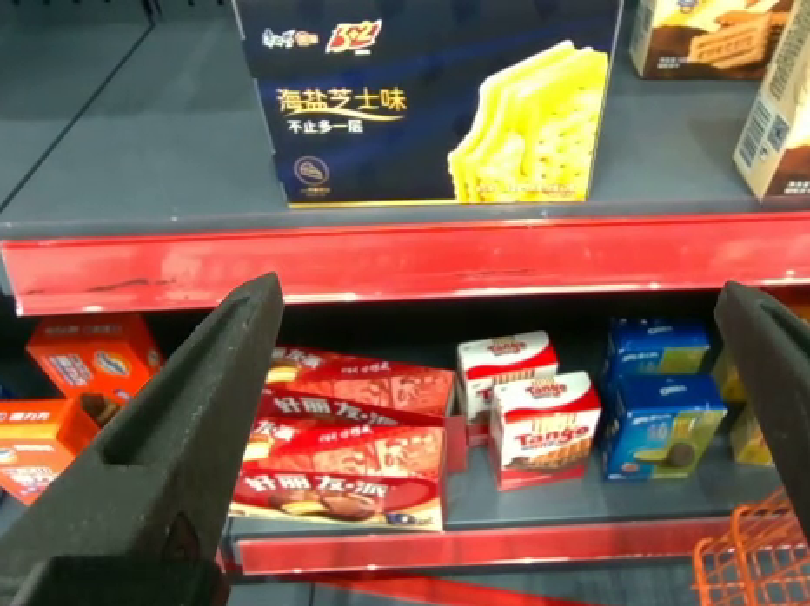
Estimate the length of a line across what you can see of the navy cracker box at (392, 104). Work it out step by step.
Actual size ≈ 16.5 cm
Opposite edges: (263, 104), (602, 104)
Size in pixels = 602 - 263 = 339 px
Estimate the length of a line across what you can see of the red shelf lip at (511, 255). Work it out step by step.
Actual size ≈ 4.3 cm
Opposite edges: (510, 221), (513, 294)
Size in pixels = √((513 - 510)² + (294 - 221)²) = 73 px
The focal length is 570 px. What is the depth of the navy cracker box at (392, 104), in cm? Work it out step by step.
Depth = focal length × actual size / size in pixels = 570 × 16.5 / 339 = 27.7 cm
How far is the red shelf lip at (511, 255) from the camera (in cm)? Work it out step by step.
Depth = focal length × actual size / size in pixels = 570 × 4.3 / 73 = 33.6 cm
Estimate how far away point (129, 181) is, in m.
0.326
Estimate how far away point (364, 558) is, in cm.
59.9
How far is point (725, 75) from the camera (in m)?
0.438
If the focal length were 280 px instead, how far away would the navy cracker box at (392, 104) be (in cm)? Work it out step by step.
Depth = focal length × actual size / size in pixels = 280 × 16.5 / 339 = 13.6 cm
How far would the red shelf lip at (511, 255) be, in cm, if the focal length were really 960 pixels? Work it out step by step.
Depth = focal length × actual size / size in pixels = 960 × 4.3 / 73 = 56.5 cm
